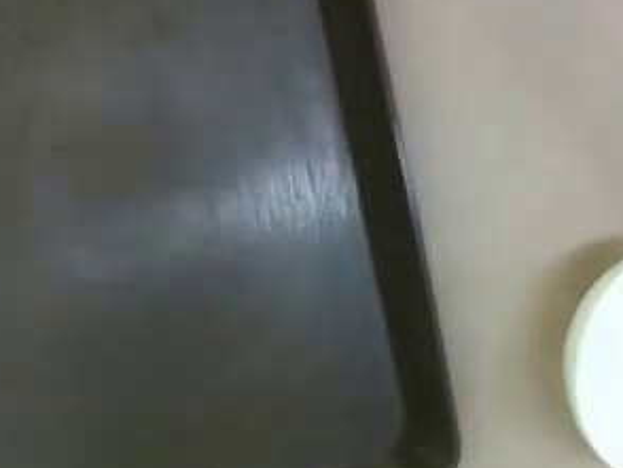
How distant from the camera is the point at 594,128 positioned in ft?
1.123

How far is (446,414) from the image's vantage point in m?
0.316

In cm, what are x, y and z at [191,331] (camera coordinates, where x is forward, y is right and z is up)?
(32.4, -5.1, -4.1)

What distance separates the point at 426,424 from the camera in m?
0.329

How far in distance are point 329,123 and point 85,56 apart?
10.8cm

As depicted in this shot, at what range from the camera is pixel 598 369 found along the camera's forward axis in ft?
0.975

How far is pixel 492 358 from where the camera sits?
0.342 meters

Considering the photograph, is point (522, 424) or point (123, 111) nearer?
point (123, 111)

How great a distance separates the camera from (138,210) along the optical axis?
1.045 feet

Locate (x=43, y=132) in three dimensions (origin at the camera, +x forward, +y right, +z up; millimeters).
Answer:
(312, -113, 45)

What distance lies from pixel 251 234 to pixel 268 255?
0.038 ft

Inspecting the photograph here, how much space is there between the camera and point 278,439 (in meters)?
0.332

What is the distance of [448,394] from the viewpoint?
0.312 m

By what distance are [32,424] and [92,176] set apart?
112 mm

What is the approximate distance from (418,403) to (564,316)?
0.082 metres

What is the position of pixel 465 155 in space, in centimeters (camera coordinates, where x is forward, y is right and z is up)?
(33.6, 6.7, 3.6)

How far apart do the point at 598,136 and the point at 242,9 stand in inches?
6.77

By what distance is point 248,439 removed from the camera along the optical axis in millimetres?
330

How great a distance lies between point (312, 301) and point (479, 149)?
0.330 ft

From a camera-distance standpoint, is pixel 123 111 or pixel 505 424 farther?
pixel 505 424
